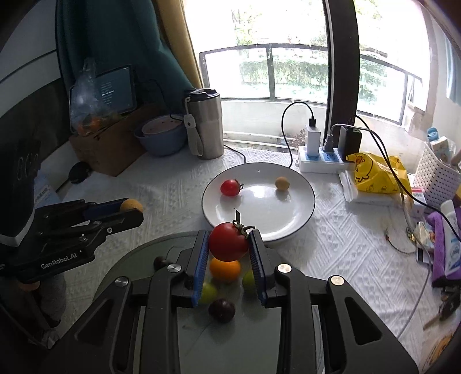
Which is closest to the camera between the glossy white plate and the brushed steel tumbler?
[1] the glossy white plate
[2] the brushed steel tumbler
[1]
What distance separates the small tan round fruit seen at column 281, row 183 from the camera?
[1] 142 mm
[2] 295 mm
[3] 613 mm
[2]
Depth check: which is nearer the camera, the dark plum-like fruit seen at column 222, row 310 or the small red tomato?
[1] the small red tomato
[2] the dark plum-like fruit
[2]
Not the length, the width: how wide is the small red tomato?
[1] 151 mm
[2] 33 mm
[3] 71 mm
[2]
